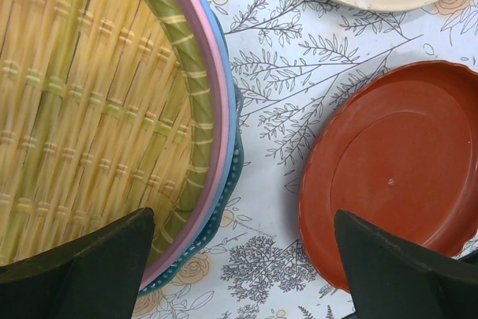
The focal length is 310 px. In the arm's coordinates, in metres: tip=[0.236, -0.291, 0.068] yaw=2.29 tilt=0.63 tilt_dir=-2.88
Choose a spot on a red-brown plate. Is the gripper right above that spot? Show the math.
Red-brown plate: at (408, 158)
Where the gripper would land: (229, 197)
Gap right in the image ≈ 0.143 m
Gap up in the image ≈ 0.007 m
Image right, in the arm's axes = (cos(yaw), sin(yaw)) = (cos(2.29), sin(2.29)) = (-0.659, 0.752)
Image up, in the arm's axes = (-sin(yaw), cos(yaw)) = (-0.752, -0.659)
Move = gap right · image right + gap up · image up = 0.143 · (-0.659, 0.752) + 0.007 · (-0.752, -0.659) = (-0.100, 0.103) m
Goal = tip + move = (0.236, -0.291) + (-0.100, 0.103) = (0.136, -0.188) m
Distance to move = √((-0.100)² + 0.103²) = 0.144 m
Lined up (within 0.02 m)? 0.144 ≥ 0.02, so no
